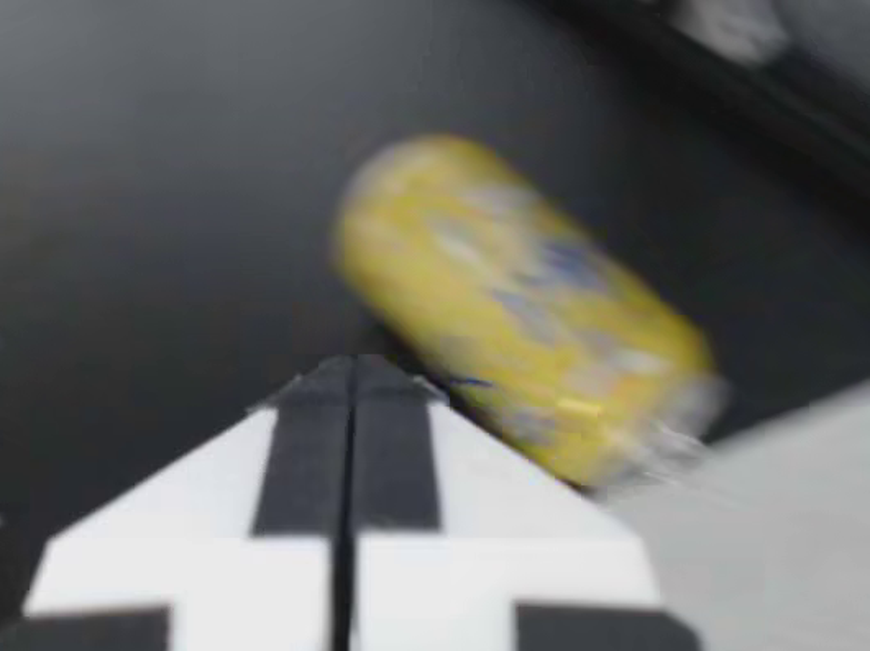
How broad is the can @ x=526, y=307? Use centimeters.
The can @ x=526, y=307 is approximately 6.7 cm in width.
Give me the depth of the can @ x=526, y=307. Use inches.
Relative to the camera, the can @ x=526, y=307 sits at a depth of 12.4 in.
